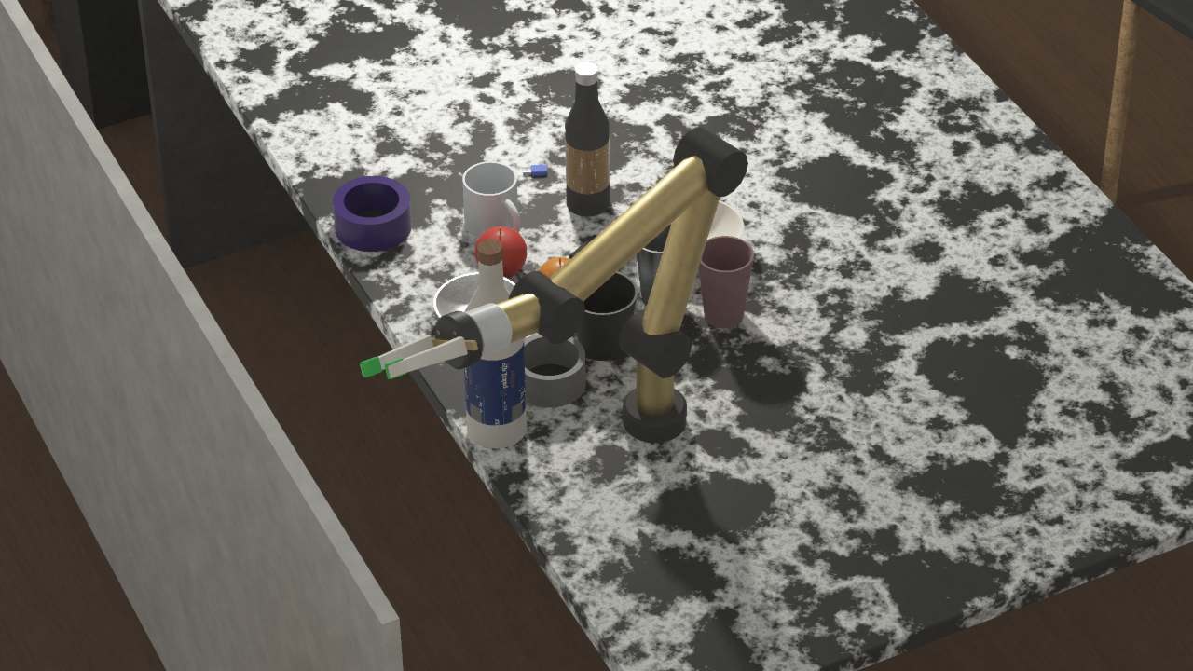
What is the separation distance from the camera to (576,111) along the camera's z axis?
4.25 metres

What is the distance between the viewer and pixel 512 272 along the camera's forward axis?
4.22 metres

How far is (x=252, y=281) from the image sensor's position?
5.18m

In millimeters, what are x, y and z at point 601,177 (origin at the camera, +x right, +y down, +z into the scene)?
(7, -216, 4308)

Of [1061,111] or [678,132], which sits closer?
[678,132]

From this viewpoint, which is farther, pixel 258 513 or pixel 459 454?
pixel 459 454

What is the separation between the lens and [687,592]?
380.7 cm

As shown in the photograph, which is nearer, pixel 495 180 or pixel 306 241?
pixel 495 180

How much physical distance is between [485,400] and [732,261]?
0.42 metres

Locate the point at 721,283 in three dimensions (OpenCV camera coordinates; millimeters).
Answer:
(163, -67, 4106)

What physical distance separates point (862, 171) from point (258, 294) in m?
1.19

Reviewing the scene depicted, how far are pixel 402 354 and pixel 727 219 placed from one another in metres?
0.81

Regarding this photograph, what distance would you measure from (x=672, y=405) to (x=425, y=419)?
993 mm

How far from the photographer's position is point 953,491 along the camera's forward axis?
393.4 centimetres

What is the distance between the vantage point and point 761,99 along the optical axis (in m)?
4.54

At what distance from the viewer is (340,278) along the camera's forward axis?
518.3 centimetres

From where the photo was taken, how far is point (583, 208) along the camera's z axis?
4.34 m
